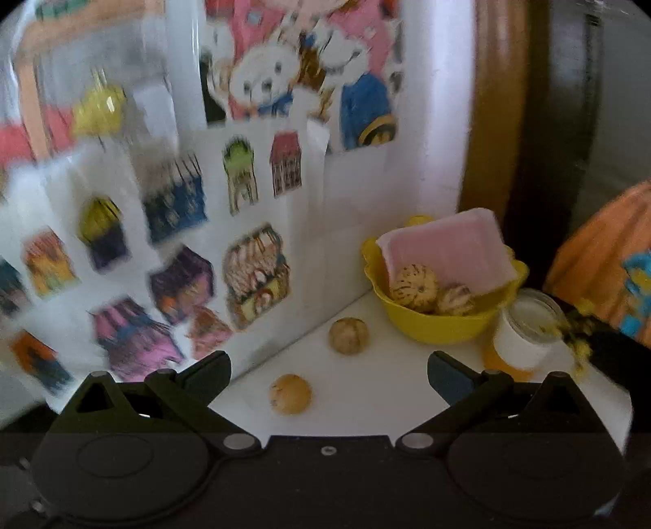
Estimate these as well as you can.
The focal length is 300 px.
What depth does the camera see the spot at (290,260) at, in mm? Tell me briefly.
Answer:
The spot at (290,260) has a depth from the camera of 331 millimeters.
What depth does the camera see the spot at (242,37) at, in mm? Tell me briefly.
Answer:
Looking through the camera, the spot at (242,37) is about 181 millimeters away.
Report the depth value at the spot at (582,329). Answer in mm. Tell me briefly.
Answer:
Seen from the camera, the spot at (582,329) lies at a depth of 218 millimeters.
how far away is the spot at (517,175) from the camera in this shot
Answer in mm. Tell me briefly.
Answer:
Along the camera's viewing axis, the spot at (517,175) is 362 millimeters out.
